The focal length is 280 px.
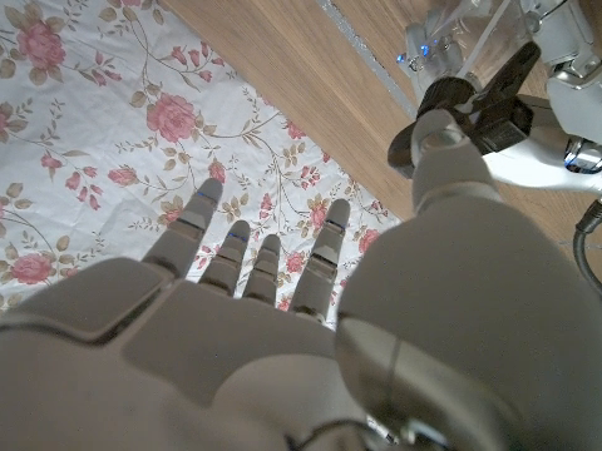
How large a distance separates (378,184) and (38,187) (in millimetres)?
676

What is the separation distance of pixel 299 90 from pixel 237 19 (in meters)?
0.143

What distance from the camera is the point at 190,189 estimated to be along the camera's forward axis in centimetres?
53.9

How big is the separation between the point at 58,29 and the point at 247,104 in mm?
309

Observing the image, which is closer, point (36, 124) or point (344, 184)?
point (36, 124)

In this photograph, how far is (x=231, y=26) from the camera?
445 mm

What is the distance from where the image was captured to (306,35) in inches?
15.74

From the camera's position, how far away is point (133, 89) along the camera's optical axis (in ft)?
1.522

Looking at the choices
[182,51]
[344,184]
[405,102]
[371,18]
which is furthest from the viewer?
[344,184]

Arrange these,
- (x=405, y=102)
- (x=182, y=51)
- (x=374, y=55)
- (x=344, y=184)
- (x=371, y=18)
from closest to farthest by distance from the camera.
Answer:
(x=371, y=18) → (x=374, y=55) → (x=405, y=102) → (x=182, y=51) → (x=344, y=184)

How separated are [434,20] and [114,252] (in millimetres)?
556

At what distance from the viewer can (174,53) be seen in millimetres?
491

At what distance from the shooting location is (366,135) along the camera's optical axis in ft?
1.811

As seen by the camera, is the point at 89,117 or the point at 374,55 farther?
the point at 89,117

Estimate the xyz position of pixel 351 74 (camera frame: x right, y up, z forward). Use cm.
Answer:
(7.3, 20.7, 42.8)

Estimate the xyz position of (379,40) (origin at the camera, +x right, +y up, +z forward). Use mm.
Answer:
(95, 211, 360)

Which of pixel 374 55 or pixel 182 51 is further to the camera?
pixel 182 51

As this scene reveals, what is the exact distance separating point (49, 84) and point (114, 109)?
3.41 inches

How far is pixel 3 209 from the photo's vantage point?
38.8 centimetres

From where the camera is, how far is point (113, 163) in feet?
1.510

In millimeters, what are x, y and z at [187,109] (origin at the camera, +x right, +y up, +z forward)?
(-213, 199, 513)

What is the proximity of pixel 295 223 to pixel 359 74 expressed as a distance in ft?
1.117

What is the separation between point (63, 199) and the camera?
42.8 cm
